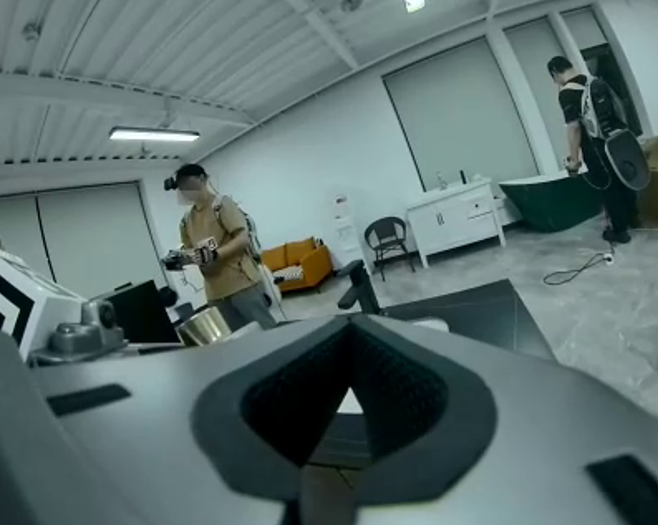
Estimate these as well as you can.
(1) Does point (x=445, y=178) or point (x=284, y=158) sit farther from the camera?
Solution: point (x=284, y=158)
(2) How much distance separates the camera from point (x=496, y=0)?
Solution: 4.8 ft
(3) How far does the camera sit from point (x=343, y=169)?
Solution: 11.2 ft
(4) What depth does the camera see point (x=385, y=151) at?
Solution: 10.2 ft
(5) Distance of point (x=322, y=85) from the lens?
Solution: 9.4 ft
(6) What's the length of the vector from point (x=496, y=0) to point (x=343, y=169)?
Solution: 9.9 ft
